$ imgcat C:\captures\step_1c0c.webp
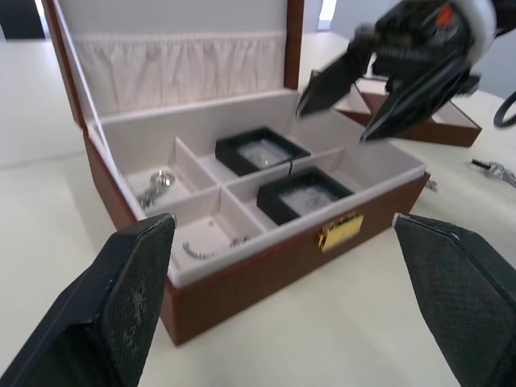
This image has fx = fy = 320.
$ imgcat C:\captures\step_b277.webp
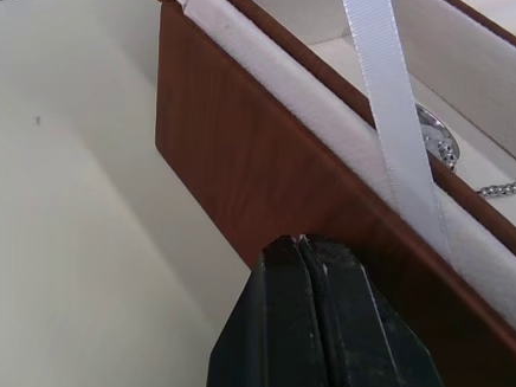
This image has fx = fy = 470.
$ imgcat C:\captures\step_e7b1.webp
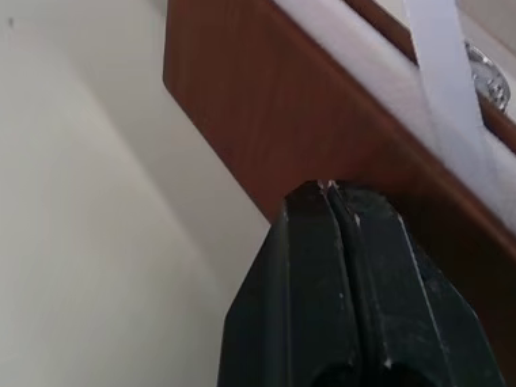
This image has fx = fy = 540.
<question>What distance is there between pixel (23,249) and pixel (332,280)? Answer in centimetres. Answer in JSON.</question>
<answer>{"estimate_cm": 8.1}</answer>
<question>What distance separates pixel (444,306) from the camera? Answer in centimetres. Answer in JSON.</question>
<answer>{"estimate_cm": 6.8}</answer>
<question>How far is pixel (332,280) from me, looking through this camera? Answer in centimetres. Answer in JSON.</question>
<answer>{"estimate_cm": 6.7}</answer>
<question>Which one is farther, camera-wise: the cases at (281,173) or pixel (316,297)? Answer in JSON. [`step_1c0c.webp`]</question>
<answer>{"estimate": "cases at (281,173)"}</answer>
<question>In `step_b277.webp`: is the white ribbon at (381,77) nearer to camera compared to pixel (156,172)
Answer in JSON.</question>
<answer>{"estimate": true}</answer>
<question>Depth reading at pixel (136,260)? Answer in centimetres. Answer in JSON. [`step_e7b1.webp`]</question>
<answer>{"estimate_cm": 12.4}</answer>
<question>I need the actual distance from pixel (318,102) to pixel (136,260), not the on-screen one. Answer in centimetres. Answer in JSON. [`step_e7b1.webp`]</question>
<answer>{"estimate_cm": 5.6}</answer>
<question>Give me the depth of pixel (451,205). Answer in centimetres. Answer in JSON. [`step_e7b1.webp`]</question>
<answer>{"estimate_cm": 8.1}</answer>
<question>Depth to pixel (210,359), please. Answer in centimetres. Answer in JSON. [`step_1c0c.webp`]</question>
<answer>{"estimate_cm": 17.5}</answer>
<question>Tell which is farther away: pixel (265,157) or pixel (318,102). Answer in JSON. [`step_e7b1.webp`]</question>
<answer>{"estimate": "pixel (265,157)"}</answer>
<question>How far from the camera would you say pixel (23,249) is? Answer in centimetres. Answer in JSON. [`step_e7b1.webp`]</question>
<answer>{"estimate_cm": 12.1}</answer>
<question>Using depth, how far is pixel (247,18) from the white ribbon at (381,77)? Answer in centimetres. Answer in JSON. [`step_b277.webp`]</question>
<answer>{"estimate_cm": 4.3}</answer>
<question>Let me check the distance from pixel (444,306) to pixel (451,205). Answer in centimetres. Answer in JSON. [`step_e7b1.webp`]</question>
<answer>{"estimate_cm": 1.9}</answer>
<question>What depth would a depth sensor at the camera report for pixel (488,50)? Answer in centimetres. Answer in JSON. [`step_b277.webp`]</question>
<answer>{"estimate_cm": 12.7}</answer>
